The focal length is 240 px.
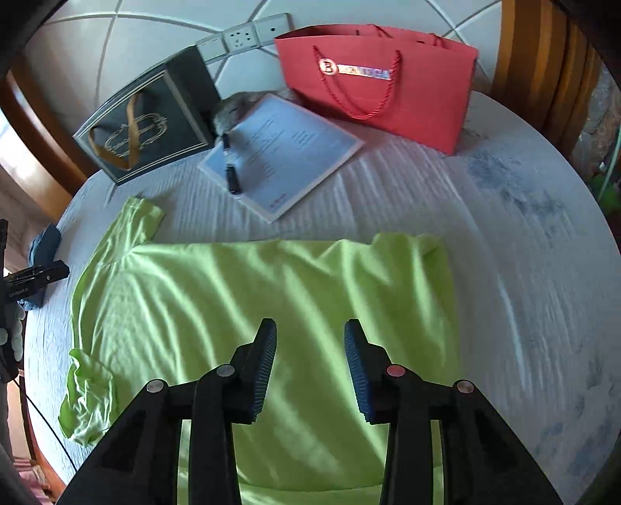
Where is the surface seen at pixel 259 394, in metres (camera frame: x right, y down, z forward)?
(-0.017, 0.045, 0.073)

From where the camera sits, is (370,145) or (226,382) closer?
(226,382)

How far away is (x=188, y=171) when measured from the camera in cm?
33.7

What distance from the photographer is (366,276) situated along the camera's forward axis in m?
0.195

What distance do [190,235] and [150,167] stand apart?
0.802 ft

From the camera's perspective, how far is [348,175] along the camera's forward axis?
266 mm

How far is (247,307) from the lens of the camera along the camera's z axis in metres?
0.213

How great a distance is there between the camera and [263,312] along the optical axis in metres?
0.208

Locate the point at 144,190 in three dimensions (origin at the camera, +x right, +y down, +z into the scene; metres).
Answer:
(-0.305, -0.136, 0.351)

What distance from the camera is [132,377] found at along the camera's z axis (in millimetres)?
198

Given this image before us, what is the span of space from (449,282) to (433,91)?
0.214 m

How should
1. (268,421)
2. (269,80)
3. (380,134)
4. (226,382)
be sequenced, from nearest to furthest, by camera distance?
(226,382) < (268,421) < (380,134) < (269,80)

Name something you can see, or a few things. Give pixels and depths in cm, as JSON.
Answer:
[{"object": "red bag", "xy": [380, 86], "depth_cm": 22.6}, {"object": "round table", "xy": [505, 241], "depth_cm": 19.4}]

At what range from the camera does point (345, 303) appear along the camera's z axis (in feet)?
0.642

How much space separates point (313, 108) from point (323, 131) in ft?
0.275

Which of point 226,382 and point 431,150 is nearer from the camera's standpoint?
point 226,382

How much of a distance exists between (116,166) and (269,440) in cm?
48.7

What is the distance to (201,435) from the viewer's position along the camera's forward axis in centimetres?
4.7
